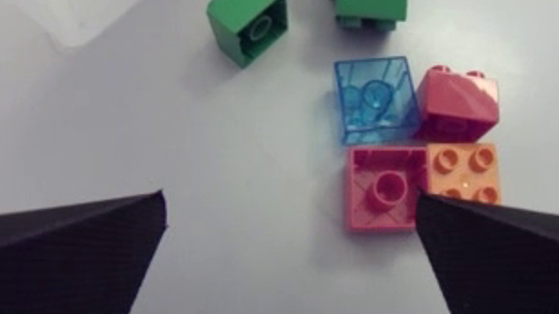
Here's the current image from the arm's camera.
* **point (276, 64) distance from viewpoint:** 193 mm.
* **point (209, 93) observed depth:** 191 mm.
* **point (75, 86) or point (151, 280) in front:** Point (151, 280).
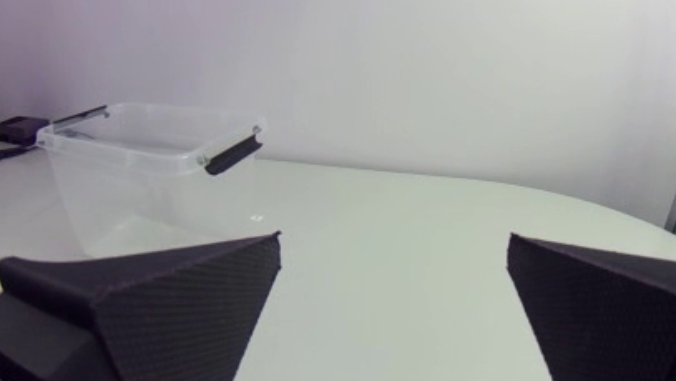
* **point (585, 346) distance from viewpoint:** 60 mm.
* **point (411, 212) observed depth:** 626 mm.
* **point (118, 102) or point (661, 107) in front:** Point (661, 107).
